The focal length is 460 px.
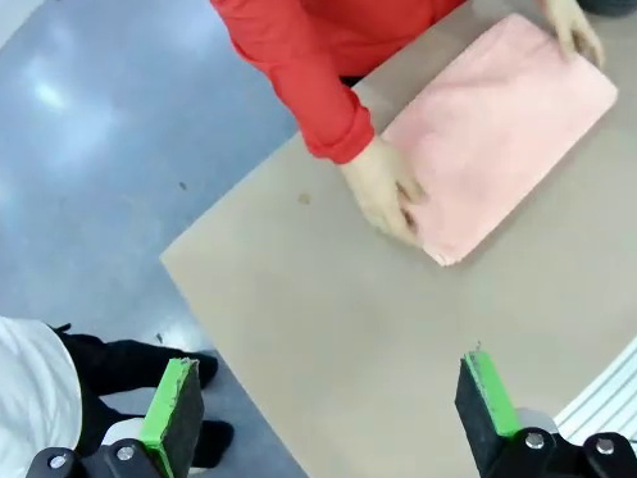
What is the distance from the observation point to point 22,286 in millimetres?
1995

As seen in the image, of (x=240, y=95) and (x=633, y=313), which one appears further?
(x=240, y=95)

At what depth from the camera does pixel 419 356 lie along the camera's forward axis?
2.096ft

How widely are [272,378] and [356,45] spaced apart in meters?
0.563

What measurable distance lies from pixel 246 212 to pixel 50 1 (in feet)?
9.573

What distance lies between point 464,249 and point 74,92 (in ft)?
7.609

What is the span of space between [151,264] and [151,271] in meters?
0.027

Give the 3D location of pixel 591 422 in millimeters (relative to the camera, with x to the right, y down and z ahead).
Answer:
(472, 320, 666)

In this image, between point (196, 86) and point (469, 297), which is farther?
point (196, 86)

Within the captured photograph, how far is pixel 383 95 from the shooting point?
74.4cm

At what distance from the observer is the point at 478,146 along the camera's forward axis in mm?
655

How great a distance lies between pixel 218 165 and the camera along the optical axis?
183.0cm

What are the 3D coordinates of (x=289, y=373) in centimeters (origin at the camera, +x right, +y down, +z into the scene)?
(-4.5, 20.3, 68.1)

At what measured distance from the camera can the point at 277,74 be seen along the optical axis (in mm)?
534

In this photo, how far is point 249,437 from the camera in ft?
5.264

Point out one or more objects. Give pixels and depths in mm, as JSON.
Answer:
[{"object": "towel", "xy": [500, 130], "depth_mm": 650}]

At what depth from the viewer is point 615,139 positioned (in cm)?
62.9

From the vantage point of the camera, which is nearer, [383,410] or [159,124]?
[383,410]
